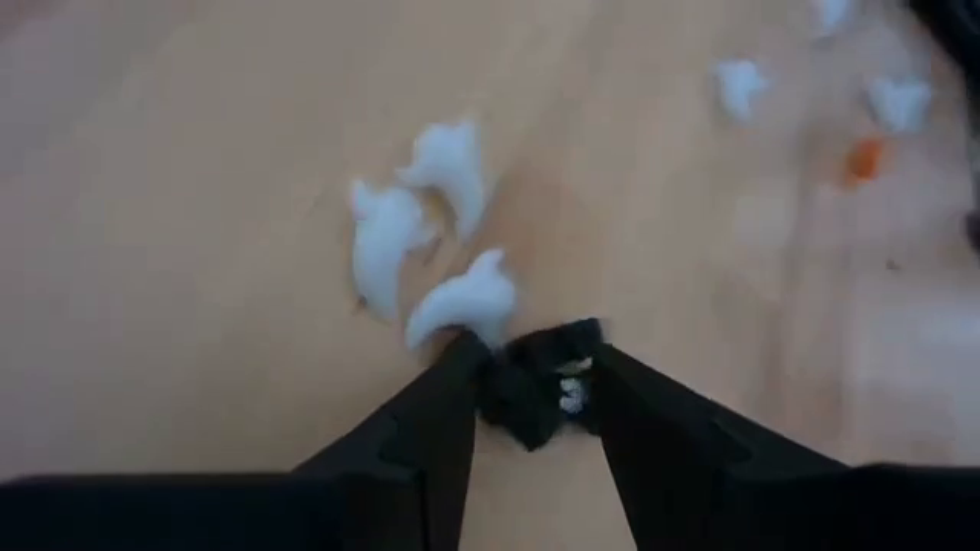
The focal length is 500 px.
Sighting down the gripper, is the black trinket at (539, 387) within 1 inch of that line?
yes
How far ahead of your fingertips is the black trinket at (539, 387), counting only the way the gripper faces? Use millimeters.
15 millimeters
